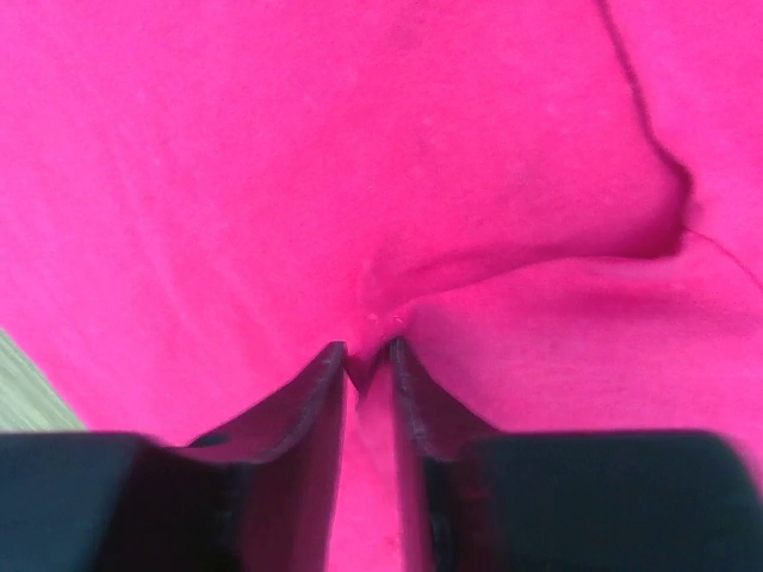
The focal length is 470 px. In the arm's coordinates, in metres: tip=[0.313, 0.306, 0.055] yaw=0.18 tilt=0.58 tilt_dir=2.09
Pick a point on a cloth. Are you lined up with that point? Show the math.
Cloth: at (513, 185)
Spot straight below the gripper: (380, 326)
Error right in the picture ≈ 0.042 m
Error up in the picture ≈ 0.049 m
Picture right, in the arm's axes = (cos(yaw), sin(yaw)) = (cos(0.18), sin(0.18)) = (0.984, 0.179)
Picture up, in the arm's axes = (-sin(yaw), cos(yaw)) = (-0.179, 0.984)
Move = error right * picture right + error up * picture up = 0.042 * (0.984, 0.179) + 0.049 * (-0.179, 0.984) = (0.033, 0.056) m
Target = tip + move = (0.313, 0.306) + (0.033, 0.056) = (0.346, 0.362) m
Length of the move = sqrt(0.033^2 + 0.056^2) = 0.065 m
Lined up (within 0.02 m)? 0.065 >= 0.02, so no
